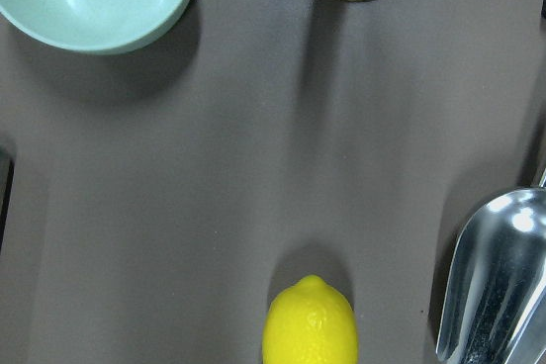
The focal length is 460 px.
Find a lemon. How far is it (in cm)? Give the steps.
Pixel: (311, 338)
Endpoints: (262, 347), (357, 347)
Span in the image = 357 − 262 = 95 px
Physical span ≈ 6.1 cm
Depth = focal length × physical span ÷ span in the image = 460 × 6.1 ÷ 95 = 29.5 cm
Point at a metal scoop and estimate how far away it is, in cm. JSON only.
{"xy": [526, 249], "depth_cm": 32.2}
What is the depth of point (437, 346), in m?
0.337
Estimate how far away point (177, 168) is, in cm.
33.8
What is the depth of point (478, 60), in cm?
35.4
